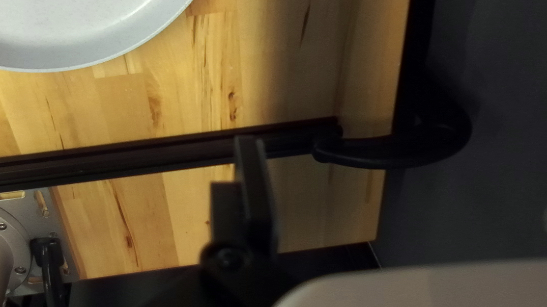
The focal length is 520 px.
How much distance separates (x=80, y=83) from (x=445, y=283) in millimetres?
332

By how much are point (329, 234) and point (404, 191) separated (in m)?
0.095

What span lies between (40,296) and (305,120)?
1.051 feet

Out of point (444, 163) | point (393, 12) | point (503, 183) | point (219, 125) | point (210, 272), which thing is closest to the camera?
point (210, 272)

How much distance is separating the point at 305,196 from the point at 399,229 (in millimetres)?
148

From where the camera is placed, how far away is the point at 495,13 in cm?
40.3

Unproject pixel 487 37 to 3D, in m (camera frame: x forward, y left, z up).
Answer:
(0.413, -0.154, 0.085)

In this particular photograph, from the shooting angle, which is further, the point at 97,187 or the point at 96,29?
the point at 97,187

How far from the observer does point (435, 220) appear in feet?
1.700

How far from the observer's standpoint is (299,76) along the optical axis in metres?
0.395

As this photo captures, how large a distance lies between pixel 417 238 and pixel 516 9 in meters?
0.244

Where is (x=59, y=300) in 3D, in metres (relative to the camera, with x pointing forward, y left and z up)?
(0.457, 0.197, -0.137)

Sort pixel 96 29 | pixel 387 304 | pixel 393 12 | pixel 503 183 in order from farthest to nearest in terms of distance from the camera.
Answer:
1. pixel 503 183
2. pixel 393 12
3. pixel 96 29
4. pixel 387 304

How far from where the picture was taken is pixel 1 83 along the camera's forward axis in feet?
1.140

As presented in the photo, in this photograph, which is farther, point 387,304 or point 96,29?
point 96,29

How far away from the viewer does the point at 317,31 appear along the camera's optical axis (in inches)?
14.80

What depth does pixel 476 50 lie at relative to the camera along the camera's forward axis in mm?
424

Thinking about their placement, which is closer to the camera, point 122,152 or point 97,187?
point 122,152

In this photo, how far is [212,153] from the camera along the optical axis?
0.406 m

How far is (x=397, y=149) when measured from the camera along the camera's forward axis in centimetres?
40.7

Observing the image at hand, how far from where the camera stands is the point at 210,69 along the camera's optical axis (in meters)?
0.376

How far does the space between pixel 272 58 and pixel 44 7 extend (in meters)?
0.159

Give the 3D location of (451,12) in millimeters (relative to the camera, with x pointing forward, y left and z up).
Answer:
(408, -128, 103)
